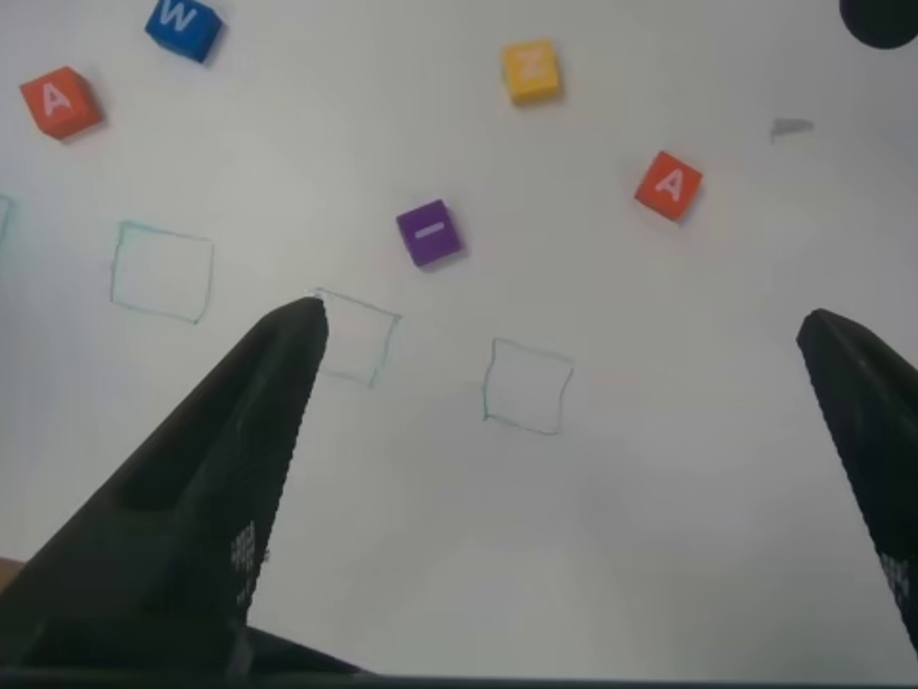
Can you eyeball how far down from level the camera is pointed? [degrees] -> 87
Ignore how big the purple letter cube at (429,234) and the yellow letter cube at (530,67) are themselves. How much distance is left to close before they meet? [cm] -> 7.6
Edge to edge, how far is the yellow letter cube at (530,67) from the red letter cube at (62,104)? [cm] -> 24.1
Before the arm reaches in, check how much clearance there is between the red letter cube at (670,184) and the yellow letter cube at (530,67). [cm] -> 7.0
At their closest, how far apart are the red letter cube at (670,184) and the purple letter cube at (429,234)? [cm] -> 11.1
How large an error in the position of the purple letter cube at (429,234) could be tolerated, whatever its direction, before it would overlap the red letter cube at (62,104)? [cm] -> 18.8
